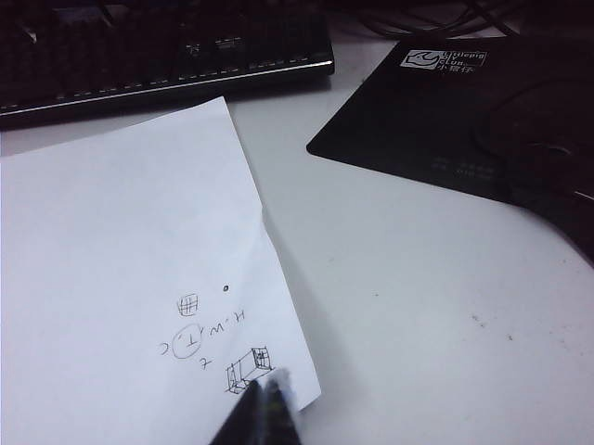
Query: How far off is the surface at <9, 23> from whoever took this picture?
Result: Roughly 49.3 cm
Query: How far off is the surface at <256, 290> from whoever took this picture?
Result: Roughly 23.6 cm
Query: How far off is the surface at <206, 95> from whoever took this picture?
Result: Roughly 38.5 cm
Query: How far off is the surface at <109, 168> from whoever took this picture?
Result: Roughly 33.6 cm
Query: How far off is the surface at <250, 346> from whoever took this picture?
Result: Roughly 21.2 cm
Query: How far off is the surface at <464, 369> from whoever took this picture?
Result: Roughly 19.3 cm
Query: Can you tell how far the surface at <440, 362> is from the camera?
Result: Roughly 19.7 cm
